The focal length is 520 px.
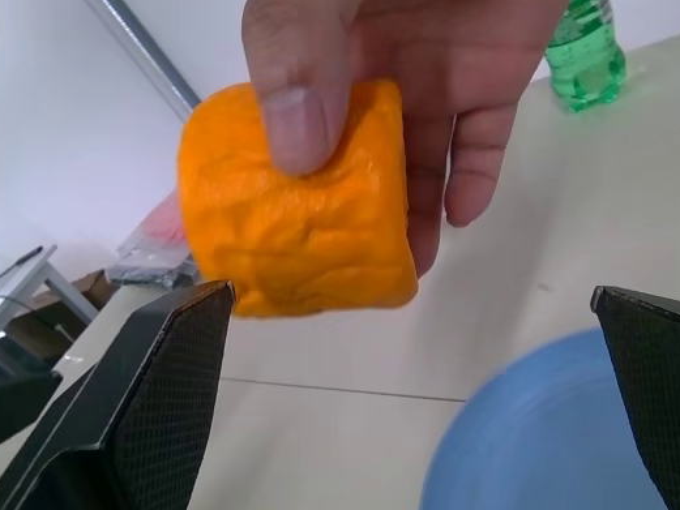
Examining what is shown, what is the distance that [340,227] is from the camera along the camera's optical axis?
4.57 inches

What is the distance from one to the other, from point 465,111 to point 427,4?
3.8cm

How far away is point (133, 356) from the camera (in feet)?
0.224

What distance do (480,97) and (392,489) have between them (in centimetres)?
22.2

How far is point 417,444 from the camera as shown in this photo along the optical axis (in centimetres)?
30.1

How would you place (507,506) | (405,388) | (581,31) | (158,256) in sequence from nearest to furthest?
(507,506) < (405,388) < (581,31) < (158,256)

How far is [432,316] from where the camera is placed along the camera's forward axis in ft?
1.219

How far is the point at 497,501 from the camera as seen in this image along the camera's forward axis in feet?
0.813

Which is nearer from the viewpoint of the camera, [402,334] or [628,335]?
[628,335]

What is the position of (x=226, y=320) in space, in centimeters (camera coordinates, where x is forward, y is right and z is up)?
(9.9, -2.2, -1.3)

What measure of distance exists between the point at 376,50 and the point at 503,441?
20.8cm

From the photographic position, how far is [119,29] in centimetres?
81.4

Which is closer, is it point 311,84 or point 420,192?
point 311,84

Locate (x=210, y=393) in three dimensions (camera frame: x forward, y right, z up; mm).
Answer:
(88, -22, -24)

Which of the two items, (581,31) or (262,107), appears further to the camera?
(581,31)

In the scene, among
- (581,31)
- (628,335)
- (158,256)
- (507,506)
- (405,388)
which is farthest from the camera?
(158,256)

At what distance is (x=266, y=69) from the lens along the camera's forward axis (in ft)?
0.330

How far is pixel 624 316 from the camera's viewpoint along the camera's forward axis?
9.5 cm

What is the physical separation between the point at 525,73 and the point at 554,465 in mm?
186

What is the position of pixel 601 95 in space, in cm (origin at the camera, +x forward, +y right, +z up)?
(46.6, 23.5, 14.3)

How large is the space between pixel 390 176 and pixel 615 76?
44.7 centimetres

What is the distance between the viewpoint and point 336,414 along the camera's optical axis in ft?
1.160

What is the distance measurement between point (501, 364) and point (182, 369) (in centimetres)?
26.9
